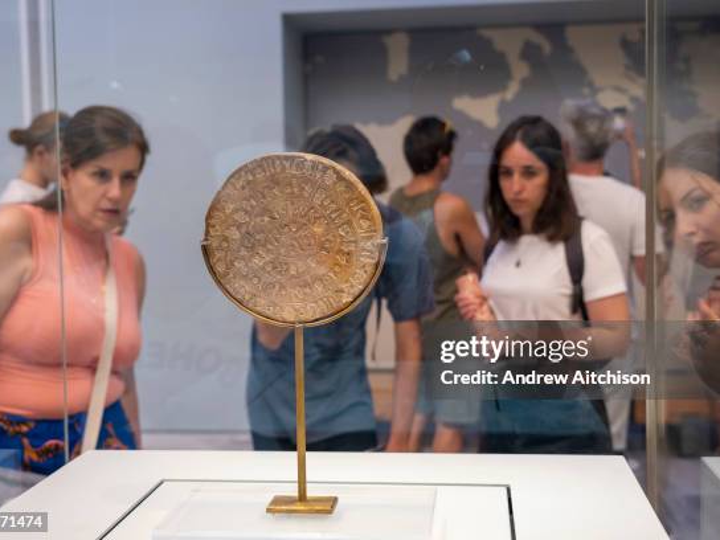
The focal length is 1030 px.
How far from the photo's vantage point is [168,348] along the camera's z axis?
299cm

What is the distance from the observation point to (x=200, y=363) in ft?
9.78

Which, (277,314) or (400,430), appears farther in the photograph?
(400,430)

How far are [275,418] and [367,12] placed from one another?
1.18m

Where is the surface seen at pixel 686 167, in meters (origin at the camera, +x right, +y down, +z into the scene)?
(0.85, -0.27, 2.69)

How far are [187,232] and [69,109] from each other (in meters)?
0.49

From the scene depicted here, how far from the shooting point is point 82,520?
2.11 meters

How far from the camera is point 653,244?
274 cm

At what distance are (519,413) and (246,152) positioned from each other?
105 centimetres

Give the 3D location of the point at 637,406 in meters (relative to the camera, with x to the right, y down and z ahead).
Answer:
(0.76, 0.37, 2.81)

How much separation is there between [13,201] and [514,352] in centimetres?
147

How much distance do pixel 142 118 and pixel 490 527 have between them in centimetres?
157

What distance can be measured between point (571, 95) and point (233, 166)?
952 mm

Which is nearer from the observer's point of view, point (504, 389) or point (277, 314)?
point (277, 314)

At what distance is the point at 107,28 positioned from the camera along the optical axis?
2.94 metres

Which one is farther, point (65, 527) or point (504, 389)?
point (504, 389)

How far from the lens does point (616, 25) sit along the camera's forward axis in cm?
278

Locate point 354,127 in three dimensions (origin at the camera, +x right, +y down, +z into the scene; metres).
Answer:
(-0.02, -0.39, 2.84)

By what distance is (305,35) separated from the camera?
2886 mm

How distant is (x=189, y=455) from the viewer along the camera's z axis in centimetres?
258

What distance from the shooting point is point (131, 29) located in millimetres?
2917
